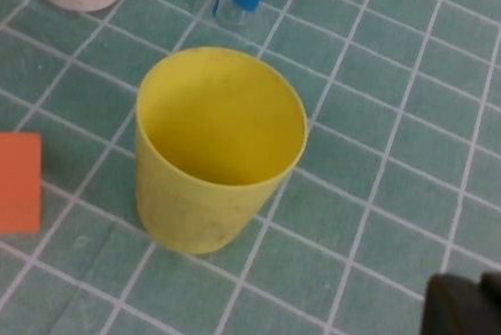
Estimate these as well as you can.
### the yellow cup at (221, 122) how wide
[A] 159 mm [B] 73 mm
[B] 73 mm

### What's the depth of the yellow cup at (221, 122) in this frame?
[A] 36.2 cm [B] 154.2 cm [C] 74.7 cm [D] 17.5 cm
[A] 36.2 cm

